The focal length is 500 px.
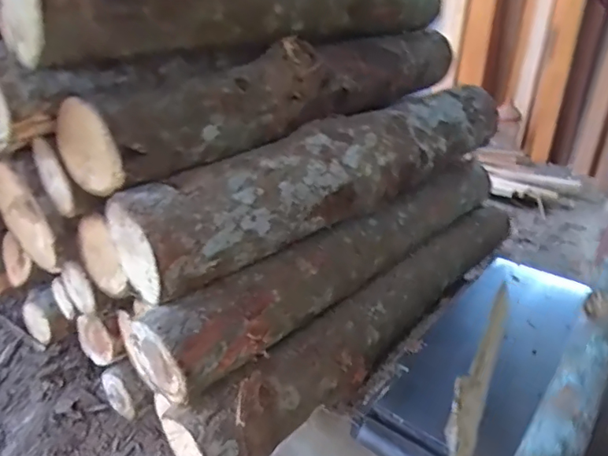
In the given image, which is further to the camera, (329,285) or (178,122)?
(329,285)

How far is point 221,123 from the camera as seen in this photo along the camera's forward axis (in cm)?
89.3

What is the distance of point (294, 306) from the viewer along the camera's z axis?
911 mm

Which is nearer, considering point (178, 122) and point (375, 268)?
point (178, 122)

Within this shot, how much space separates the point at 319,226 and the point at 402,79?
0.533m

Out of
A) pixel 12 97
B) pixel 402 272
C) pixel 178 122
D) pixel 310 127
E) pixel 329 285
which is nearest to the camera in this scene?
pixel 12 97

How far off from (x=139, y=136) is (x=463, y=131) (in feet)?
2.824

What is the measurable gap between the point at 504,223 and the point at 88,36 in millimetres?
1220

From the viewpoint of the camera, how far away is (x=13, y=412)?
1.322 m

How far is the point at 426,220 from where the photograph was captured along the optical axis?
124.3cm

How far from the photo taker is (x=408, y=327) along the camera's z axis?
114.2cm

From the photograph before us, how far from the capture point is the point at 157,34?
81.6 cm

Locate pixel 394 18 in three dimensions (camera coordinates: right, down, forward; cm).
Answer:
(23.2, -53.4, 126.7)

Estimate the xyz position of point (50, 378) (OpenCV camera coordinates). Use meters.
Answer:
(-0.714, 0.424, 1.399)

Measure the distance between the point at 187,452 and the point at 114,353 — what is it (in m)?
0.500

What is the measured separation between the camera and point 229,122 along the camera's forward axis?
0.898 m

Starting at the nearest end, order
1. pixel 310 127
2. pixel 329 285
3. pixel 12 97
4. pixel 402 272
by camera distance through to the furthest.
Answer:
pixel 12 97, pixel 329 285, pixel 310 127, pixel 402 272

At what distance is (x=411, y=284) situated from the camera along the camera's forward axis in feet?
3.839

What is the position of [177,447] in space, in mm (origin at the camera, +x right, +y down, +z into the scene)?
(-212, 369, 835)

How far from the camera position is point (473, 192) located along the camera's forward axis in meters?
1.407

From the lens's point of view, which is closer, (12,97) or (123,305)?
(12,97)

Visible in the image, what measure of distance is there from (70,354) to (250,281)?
84.0cm

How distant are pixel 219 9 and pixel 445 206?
74.9cm
